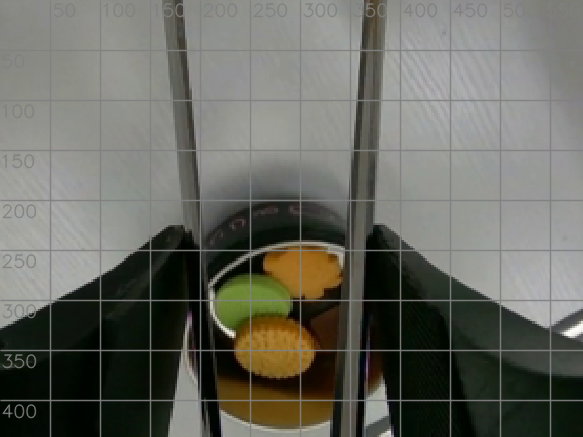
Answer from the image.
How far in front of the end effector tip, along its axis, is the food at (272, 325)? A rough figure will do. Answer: About 57 mm.
